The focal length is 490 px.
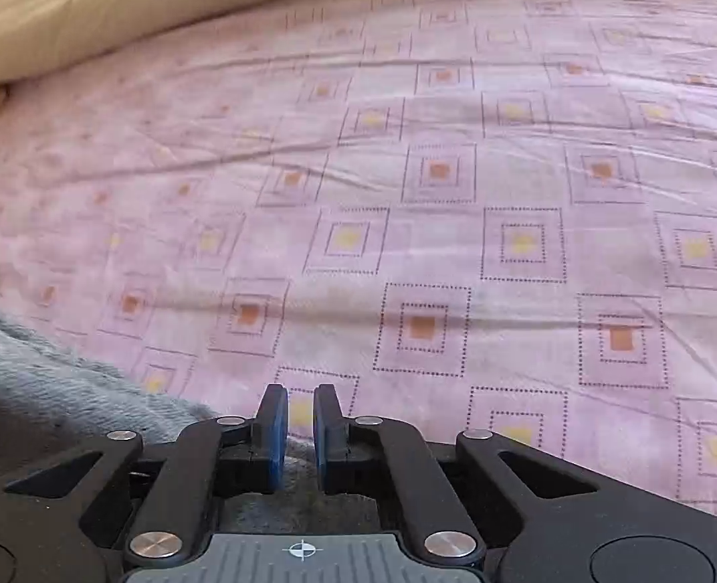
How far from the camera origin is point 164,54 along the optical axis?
1.451 feet

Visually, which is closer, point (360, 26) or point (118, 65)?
point (360, 26)

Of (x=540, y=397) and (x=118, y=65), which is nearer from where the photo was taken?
(x=540, y=397)

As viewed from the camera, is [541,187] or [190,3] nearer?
[541,187]

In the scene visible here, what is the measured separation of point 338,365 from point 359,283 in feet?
0.131

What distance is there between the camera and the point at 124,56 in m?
0.484

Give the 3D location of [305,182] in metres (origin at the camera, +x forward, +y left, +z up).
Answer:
(0.268, 0.029, 0.060)

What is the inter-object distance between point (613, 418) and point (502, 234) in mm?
94

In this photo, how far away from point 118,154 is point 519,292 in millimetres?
325

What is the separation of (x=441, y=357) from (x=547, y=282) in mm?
55

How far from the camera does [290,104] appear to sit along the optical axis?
318 millimetres

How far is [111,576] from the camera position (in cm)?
4.8

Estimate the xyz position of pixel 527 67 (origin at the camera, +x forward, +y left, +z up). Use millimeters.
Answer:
(272, -107, 136)

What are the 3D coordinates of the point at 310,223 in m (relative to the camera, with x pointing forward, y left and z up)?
(0.251, 0.024, 0.035)

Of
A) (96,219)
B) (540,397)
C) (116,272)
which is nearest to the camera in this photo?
(540,397)

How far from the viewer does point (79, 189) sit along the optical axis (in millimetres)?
349

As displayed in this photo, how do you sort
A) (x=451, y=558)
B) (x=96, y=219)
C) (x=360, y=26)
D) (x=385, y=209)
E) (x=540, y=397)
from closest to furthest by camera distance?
(x=451, y=558) → (x=540, y=397) → (x=385, y=209) → (x=96, y=219) → (x=360, y=26)

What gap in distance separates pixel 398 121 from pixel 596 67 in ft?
0.429

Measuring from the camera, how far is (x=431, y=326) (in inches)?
7.89

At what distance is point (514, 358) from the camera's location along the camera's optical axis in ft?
0.602

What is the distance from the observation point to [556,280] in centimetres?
19.5

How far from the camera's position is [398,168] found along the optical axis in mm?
254

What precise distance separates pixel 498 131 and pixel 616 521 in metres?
0.225
